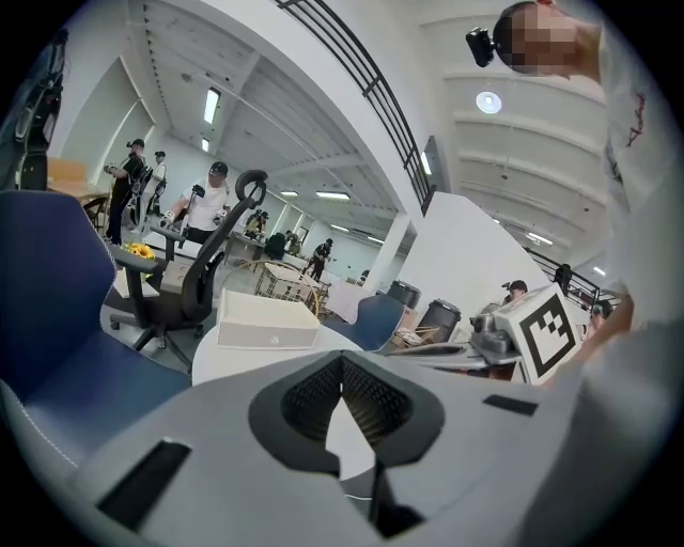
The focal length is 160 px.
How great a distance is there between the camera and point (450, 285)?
120.67 inches

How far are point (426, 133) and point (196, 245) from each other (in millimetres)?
4961

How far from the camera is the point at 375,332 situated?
1.24 metres

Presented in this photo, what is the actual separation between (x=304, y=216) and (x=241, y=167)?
9.141ft

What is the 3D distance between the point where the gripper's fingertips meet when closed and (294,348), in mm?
333

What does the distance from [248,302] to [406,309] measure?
2.74 m

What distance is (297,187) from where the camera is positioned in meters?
4.73

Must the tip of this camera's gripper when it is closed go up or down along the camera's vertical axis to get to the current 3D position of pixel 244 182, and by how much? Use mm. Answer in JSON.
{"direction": "up", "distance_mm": 432}

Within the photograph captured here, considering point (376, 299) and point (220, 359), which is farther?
point (376, 299)

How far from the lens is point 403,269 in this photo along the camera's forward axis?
369.5 centimetres

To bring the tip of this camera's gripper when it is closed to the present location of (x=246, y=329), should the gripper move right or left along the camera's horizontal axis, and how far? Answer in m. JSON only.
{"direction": "left", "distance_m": 0.204}

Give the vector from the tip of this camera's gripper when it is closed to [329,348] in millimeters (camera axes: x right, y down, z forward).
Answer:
(-43, 179, 356)

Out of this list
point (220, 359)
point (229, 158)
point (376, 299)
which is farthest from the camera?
point (229, 158)

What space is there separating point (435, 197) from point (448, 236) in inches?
45.88

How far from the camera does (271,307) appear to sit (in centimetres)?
41.4

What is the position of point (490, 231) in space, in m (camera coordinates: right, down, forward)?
(3.330, -0.938, 2.796)

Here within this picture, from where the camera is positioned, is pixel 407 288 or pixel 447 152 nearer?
pixel 407 288

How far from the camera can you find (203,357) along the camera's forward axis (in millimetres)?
229

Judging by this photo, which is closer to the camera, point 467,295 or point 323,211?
point 467,295

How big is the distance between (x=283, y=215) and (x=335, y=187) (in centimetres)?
226.8

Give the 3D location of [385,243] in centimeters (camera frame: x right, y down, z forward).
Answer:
(90.0, -61.5, 320.0)

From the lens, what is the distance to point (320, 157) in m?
2.79

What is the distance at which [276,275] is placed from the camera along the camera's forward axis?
1.69m

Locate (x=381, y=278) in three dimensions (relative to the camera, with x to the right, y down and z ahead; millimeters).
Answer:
(802, 106, 3195)

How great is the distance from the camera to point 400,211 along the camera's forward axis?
304.2cm

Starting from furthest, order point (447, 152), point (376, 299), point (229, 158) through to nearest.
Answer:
point (229, 158) > point (447, 152) > point (376, 299)

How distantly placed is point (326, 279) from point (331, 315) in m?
1.13
